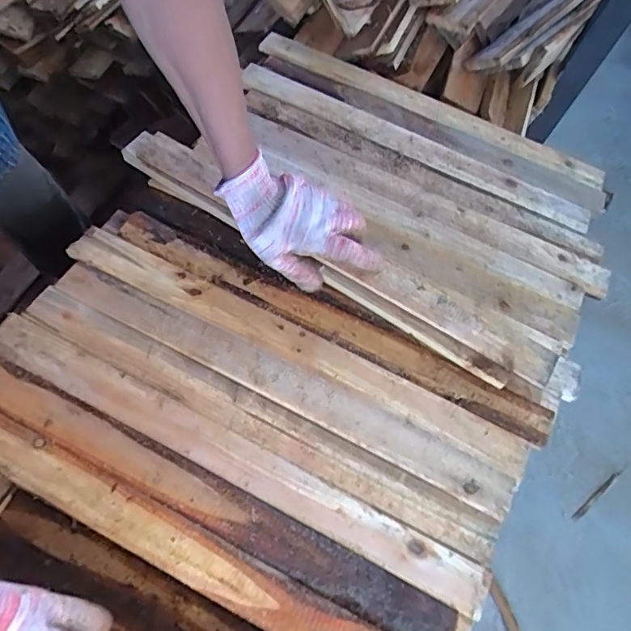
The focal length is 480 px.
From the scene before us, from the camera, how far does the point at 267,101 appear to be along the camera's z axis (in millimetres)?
644

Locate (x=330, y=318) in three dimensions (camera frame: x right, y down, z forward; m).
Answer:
(0.016, 0.003, 0.507)

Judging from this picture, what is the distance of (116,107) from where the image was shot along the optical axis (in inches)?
51.49

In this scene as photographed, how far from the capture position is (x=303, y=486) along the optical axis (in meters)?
0.43

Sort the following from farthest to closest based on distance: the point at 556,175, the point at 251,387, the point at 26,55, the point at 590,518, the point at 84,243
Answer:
1. the point at 590,518
2. the point at 26,55
3. the point at 556,175
4. the point at 84,243
5. the point at 251,387

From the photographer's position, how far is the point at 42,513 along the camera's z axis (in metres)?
0.45

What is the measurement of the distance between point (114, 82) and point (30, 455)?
1.10 metres

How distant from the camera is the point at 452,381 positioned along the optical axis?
48.9cm

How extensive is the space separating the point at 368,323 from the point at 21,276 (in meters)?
0.87

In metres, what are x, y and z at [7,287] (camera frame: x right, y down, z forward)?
(-0.659, -0.060, 1.027)

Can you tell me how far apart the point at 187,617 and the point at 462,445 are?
296mm

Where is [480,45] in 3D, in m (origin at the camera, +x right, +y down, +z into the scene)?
(0.286, -0.466, 0.829)

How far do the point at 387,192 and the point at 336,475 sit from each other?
344 millimetres

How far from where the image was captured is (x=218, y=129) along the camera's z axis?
427 millimetres

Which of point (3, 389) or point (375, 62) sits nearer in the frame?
point (3, 389)

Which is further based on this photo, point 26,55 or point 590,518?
point 590,518

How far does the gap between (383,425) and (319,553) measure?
5.00 inches

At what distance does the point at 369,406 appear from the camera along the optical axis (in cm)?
47.0

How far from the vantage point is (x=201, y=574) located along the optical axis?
1.285 ft

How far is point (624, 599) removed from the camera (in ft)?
4.33

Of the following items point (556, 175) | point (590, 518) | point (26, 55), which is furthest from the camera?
point (590, 518)

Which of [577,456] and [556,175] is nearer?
[556,175]

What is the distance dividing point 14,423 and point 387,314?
36.4cm
